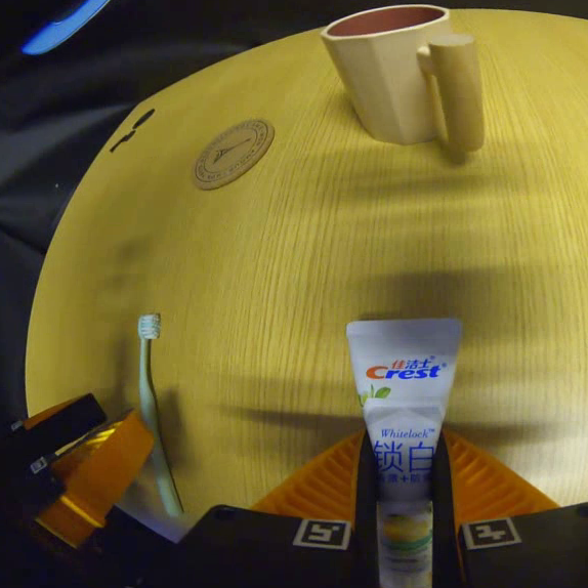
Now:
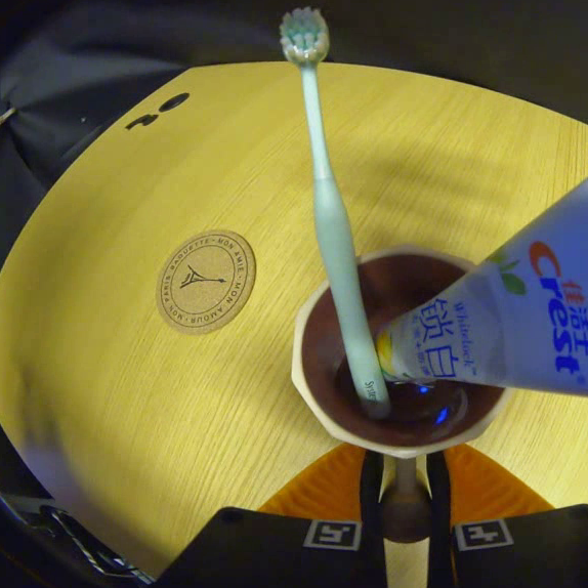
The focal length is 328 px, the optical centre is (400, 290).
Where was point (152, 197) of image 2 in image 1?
[162, 152]
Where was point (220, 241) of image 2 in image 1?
[237, 128]
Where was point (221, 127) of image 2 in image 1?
[199, 99]
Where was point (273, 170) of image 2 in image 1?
[257, 90]
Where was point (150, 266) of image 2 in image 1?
[180, 175]
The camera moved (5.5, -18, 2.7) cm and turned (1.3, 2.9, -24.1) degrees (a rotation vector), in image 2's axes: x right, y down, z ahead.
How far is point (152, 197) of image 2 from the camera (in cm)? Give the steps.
Match in image 1: (162, 152)
Lens distortion: too large to triangulate
Estimated depth ≈ 25.6 cm
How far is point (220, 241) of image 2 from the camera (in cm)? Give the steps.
Match in image 1: (237, 128)
Lens distortion: too large to triangulate
Estimated depth ≈ 22.8 cm
